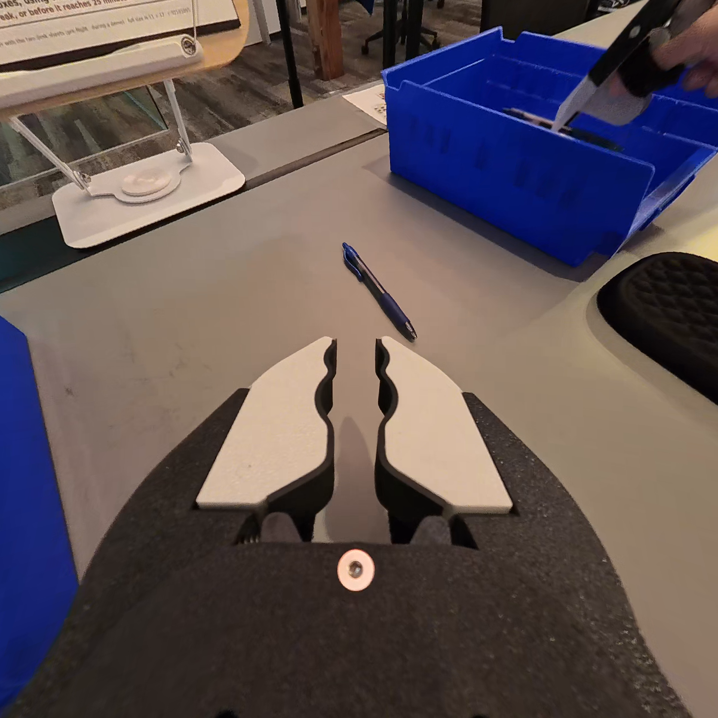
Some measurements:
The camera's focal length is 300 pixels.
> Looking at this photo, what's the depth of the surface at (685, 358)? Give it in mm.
approx. 228 mm
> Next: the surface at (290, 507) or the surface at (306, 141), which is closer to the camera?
the surface at (290, 507)
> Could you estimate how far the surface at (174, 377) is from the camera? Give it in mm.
approx. 254 mm
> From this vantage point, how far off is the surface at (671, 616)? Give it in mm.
approx. 163 mm
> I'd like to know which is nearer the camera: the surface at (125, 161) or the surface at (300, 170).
the surface at (300, 170)
